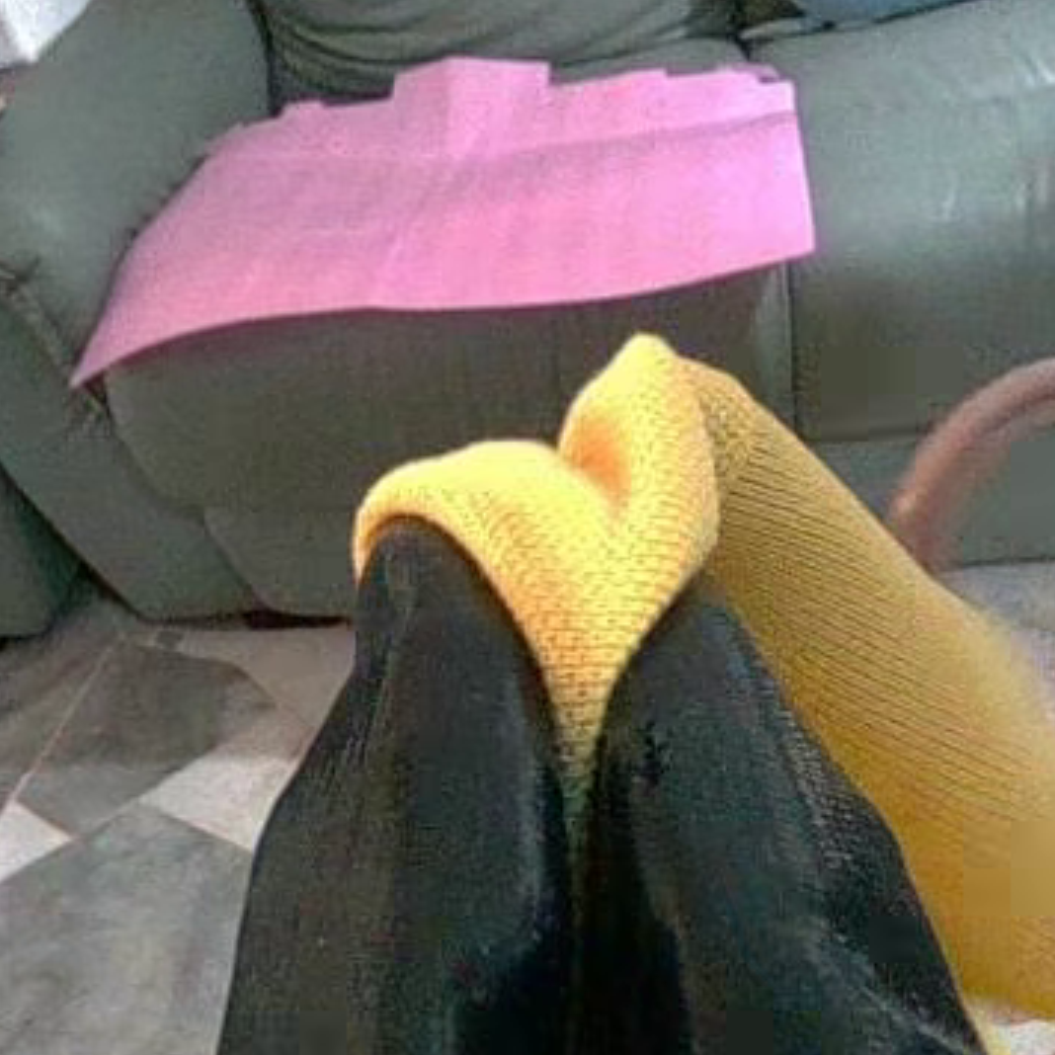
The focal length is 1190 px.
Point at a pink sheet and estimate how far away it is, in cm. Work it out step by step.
Pixel: (478, 191)
Edge pixels: (138, 240), (797, 138)
Span in pixels = √((797 - 138)² + (240 - 138)²) = 667 px
Real span ≈ 57.2 cm
Distance = focal length · real span / span in pixels = 1190 · 57.2 / 667 = 102.1 cm
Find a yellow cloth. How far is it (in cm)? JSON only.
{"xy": [668, 487], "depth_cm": 8.2}
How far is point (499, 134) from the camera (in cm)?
106.8
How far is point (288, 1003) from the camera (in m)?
0.060
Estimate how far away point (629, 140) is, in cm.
99.4
